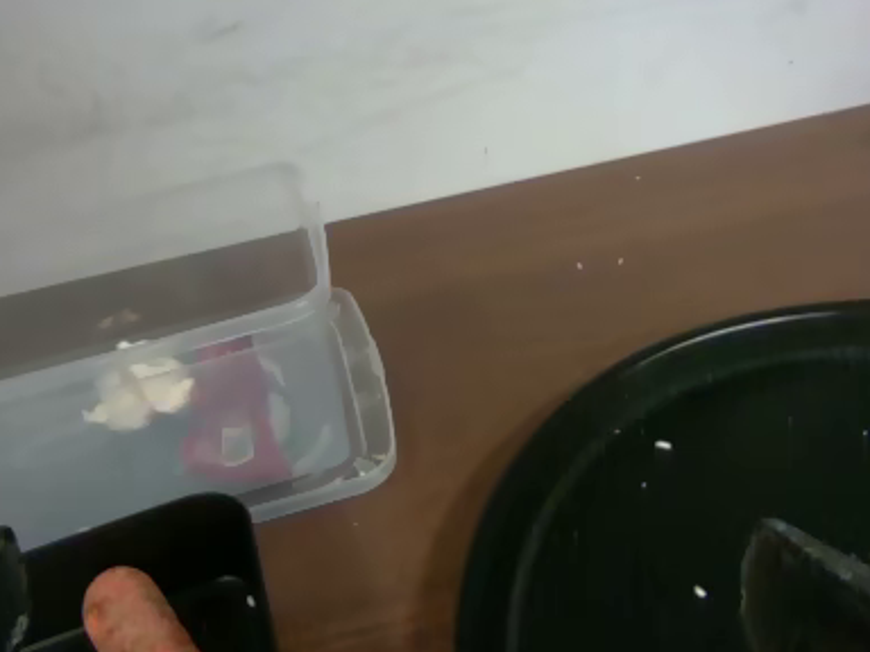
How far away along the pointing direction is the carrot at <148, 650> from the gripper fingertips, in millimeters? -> 107 millimeters
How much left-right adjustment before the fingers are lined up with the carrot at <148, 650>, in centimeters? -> 9 centimeters left
